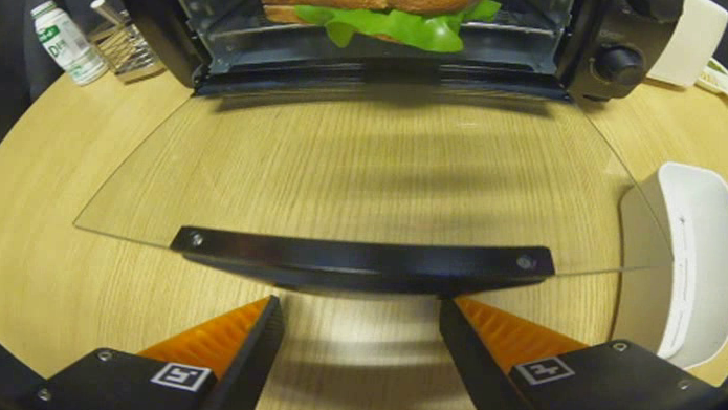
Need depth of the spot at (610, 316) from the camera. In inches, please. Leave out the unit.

6

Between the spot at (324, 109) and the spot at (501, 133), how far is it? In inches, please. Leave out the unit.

5

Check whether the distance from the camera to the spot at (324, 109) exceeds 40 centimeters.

no

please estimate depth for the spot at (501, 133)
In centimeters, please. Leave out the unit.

22

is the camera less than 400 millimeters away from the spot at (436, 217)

yes

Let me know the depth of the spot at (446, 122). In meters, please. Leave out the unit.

0.23

